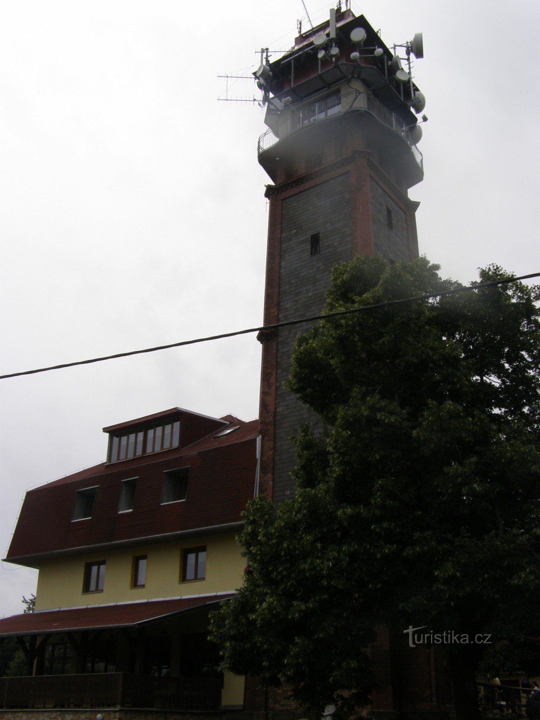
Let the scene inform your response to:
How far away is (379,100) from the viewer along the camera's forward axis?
34906 millimetres

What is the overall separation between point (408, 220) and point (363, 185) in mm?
4327

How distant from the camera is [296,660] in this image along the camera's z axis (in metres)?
15.6

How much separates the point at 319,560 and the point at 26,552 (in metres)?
21.0

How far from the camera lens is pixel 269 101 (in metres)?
35.5

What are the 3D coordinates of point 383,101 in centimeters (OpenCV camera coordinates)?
(549, -1252, 3509)

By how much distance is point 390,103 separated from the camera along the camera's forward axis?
35.3 meters

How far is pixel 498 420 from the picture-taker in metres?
17.5

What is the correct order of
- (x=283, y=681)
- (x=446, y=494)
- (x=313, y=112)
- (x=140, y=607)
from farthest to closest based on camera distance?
1. (x=313, y=112)
2. (x=140, y=607)
3. (x=283, y=681)
4. (x=446, y=494)

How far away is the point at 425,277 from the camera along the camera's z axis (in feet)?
61.6

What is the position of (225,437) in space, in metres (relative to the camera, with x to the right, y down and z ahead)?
(-1.98, 3.47, 32.41)

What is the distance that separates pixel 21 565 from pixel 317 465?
839 inches

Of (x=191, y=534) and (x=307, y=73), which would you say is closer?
(x=191, y=534)

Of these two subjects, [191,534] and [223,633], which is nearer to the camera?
[223,633]

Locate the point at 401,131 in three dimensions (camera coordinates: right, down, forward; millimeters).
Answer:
(6241, -10866, 34531)

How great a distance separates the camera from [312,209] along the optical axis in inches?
1248

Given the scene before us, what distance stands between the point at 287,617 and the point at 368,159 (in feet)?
69.0

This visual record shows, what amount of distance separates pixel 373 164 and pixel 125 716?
23.3 meters

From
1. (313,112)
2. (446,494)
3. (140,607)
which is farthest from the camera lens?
(313,112)

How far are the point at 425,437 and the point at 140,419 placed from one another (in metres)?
20.1

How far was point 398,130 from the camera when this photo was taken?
113 ft

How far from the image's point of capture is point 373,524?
16.1m

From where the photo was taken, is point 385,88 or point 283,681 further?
point 385,88
